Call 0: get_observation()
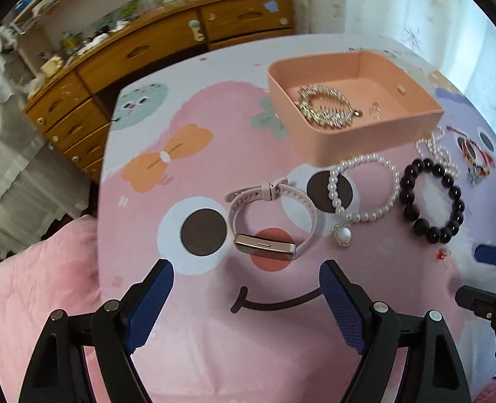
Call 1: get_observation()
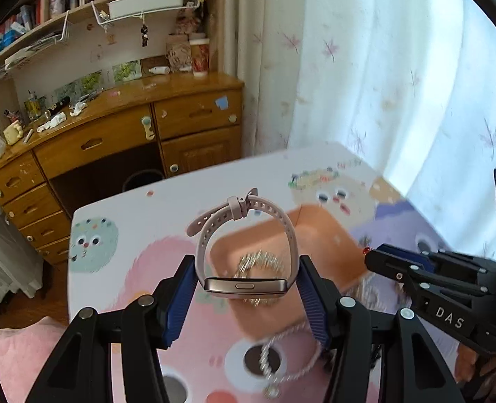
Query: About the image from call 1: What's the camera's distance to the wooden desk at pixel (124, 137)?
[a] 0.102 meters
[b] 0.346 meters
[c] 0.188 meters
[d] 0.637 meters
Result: d
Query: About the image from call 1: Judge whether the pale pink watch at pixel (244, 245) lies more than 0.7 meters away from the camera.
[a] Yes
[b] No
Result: b
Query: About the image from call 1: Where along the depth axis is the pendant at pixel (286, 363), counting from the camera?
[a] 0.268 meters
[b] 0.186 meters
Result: b
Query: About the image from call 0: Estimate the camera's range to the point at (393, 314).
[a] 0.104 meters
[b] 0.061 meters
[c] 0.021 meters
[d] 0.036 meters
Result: b
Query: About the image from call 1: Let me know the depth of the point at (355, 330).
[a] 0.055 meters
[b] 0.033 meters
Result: a
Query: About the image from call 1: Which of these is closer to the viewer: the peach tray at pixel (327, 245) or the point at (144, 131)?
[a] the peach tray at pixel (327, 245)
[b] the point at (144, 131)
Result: a
